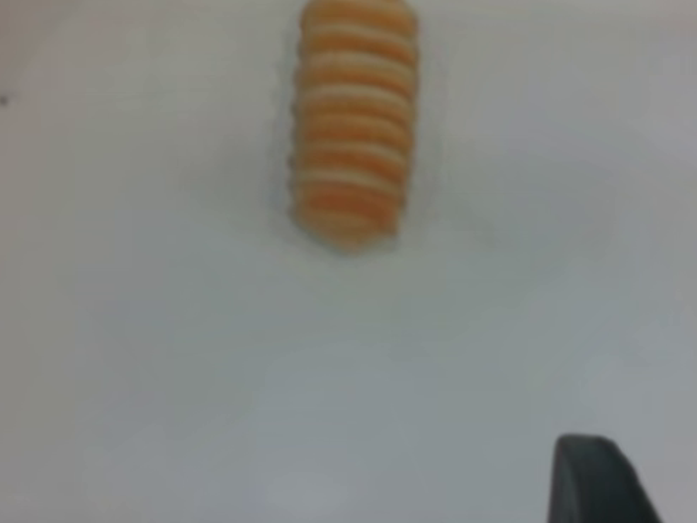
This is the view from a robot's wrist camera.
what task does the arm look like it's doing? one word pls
Picking
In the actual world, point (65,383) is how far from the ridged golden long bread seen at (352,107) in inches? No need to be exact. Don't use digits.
eight inches
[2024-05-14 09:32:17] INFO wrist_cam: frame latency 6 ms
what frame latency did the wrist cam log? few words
6 ms
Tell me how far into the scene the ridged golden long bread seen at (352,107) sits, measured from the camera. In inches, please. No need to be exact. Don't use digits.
seventeen inches
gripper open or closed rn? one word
Open
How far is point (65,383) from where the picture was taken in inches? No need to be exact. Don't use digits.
seventeen inches
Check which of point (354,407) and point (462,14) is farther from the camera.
point (462,14)
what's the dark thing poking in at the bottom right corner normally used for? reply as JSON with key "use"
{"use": "gripping objects"}
